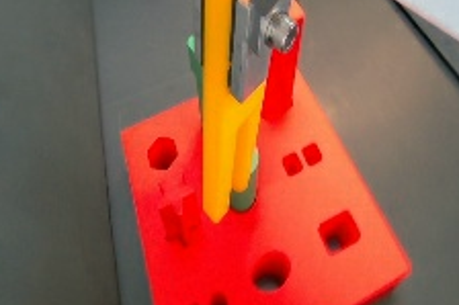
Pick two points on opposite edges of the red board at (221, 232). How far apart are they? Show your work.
Real span ≈ 22.8 cm
Endpoints: (148, 274), (350, 161)
Apparent span = √((350 − 148)² + (274 − 161)²) = 231 px
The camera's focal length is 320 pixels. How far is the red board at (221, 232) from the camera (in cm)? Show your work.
Distance = focal length × real span / apparent span = 320 × 22.8 / 231 = 31.6 cm
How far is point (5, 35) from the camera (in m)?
0.40
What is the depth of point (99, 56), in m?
0.52
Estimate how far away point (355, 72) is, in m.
0.47
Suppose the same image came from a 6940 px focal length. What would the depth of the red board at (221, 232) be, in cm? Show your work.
Distance = focal length × real span / apparent span = 6940 × 22.8 / 231 = 685.0 cm
